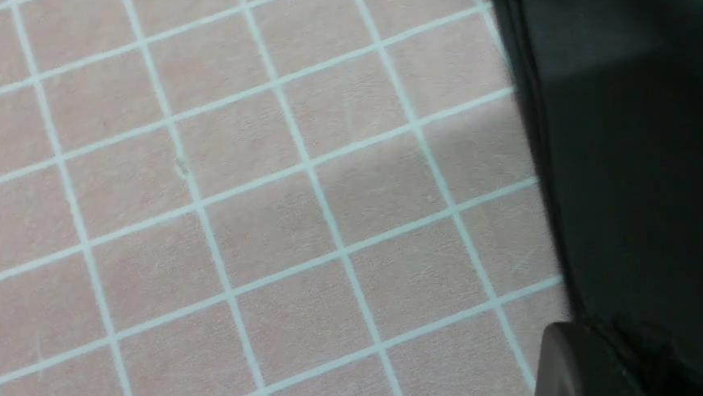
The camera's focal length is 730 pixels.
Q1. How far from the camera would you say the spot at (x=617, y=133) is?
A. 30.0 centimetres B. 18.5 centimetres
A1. A

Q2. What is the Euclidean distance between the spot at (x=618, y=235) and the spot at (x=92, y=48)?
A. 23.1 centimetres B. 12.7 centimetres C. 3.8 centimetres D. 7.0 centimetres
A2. A

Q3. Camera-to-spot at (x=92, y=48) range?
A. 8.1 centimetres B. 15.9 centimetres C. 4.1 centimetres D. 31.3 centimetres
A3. D

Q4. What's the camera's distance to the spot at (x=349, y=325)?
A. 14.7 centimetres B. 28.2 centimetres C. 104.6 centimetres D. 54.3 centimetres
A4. B

